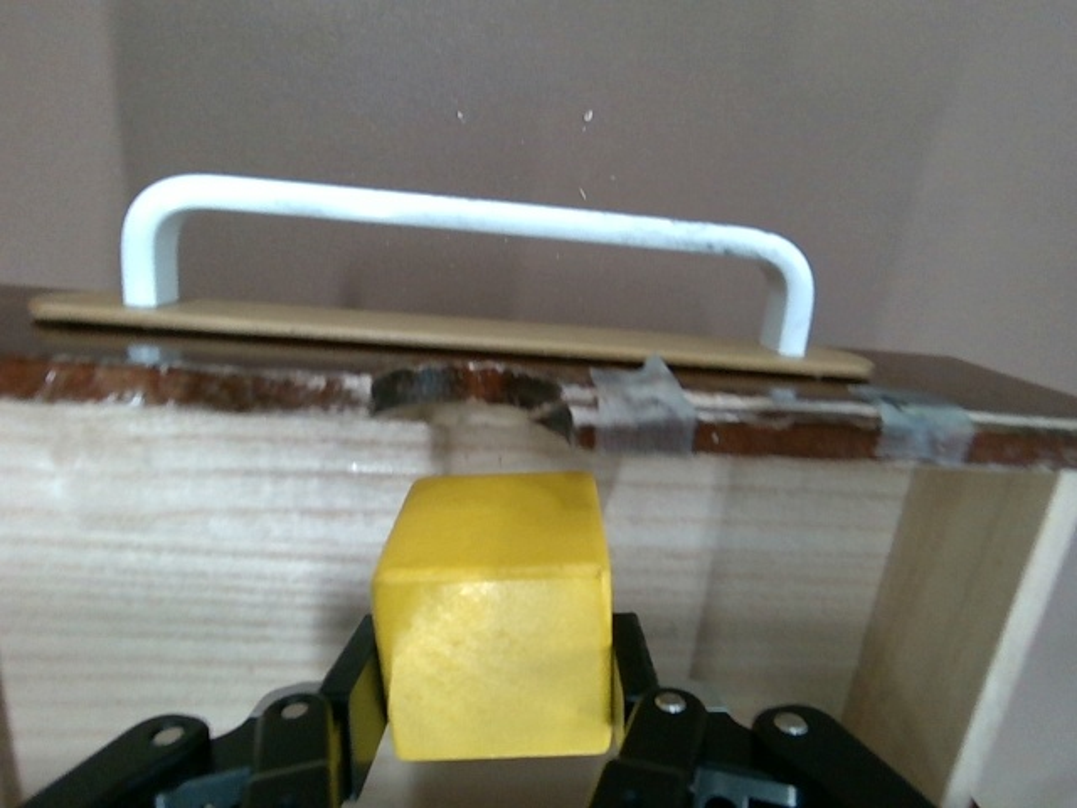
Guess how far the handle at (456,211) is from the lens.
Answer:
Its depth is about 14.5 centimetres.
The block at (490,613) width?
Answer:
About 4.8 centimetres, judging by the image.
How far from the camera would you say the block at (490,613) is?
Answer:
12.9 centimetres from the camera.
